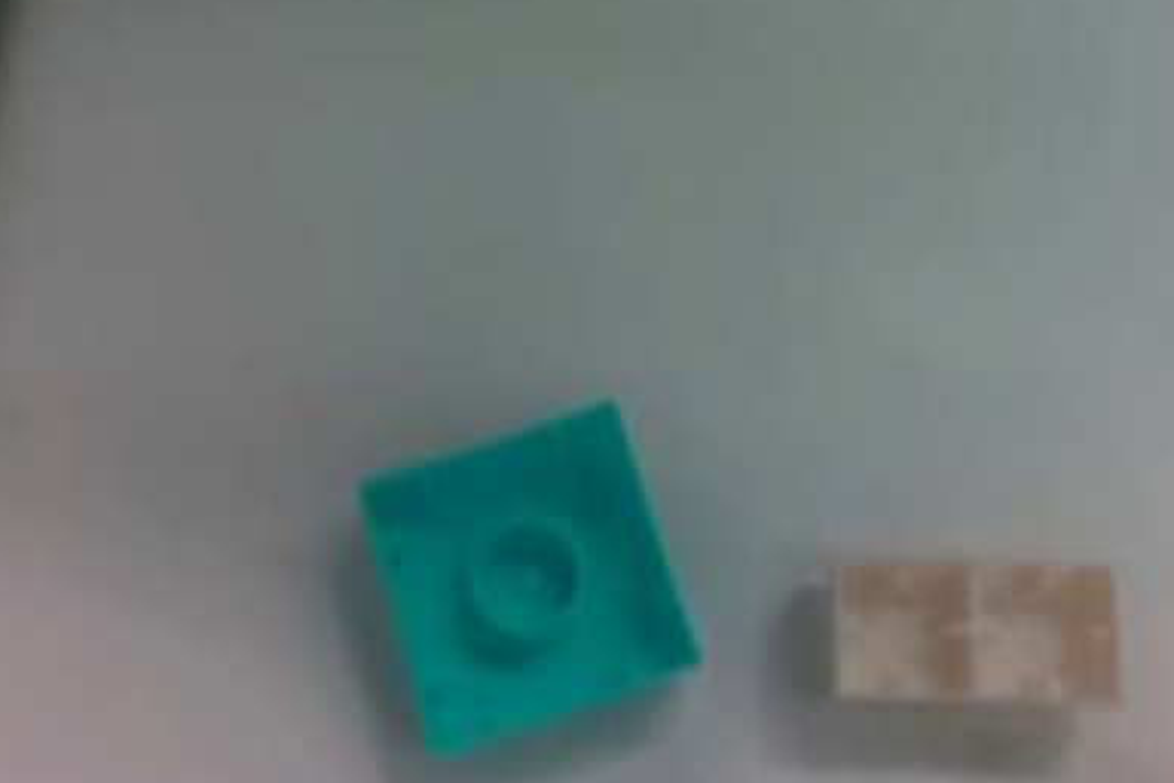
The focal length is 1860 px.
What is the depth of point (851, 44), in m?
0.24
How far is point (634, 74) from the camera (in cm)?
24.0
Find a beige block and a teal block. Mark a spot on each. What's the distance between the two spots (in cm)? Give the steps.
Beige block: at (930, 631), depth ≈ 20.8 cm
Teal block: at (536, 597), depth ≈ 21.2 cm
Offset in the image plane ≈ 4.4 cm
Depth offset = 21.2 - 20.8 = 0.4 cm
Total distance = √(offset in the image plane² + depth offset²) = √(4.4² + 0.4²) = 4.4 cm
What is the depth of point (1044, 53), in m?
0.24
